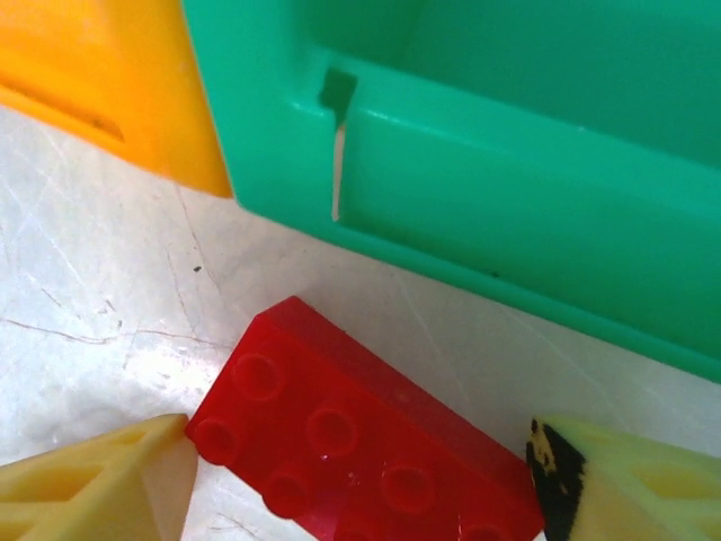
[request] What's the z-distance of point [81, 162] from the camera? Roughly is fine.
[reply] 4 inches
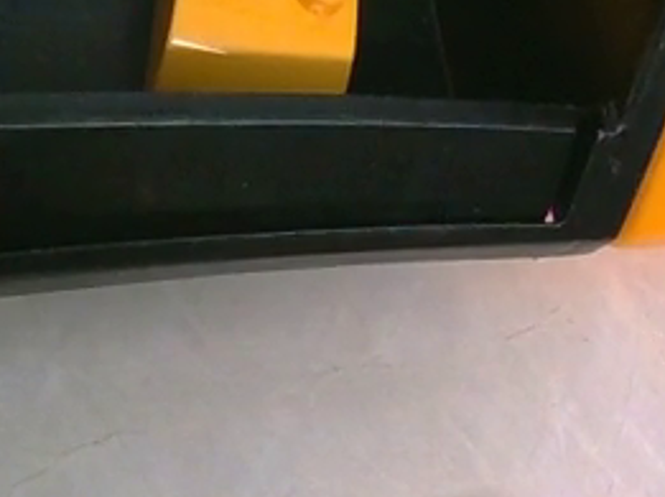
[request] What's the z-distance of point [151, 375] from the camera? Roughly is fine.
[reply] 7 inches
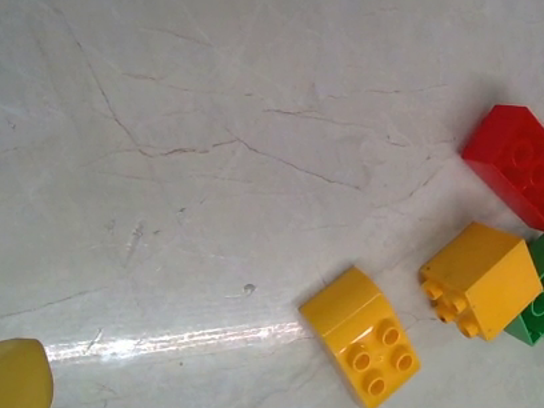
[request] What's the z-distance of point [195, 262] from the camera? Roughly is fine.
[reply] 8 inches
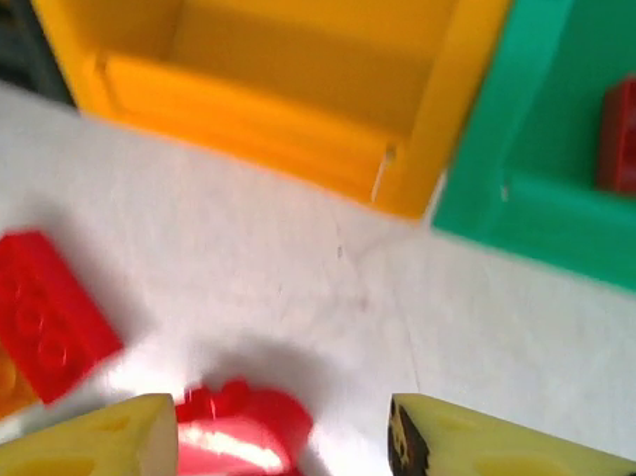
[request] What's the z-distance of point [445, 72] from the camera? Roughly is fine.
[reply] 5 inches
